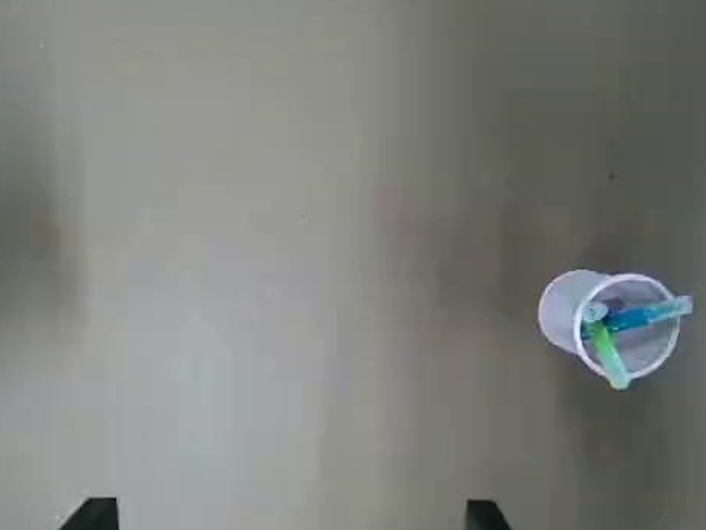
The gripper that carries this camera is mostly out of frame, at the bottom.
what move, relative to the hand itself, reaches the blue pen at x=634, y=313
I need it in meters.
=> 0.265 metres to the right, 0.009 metres up and 0.357 metres forward
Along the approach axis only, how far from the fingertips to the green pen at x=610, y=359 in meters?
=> 0.352 metres
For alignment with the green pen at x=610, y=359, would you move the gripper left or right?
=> Right
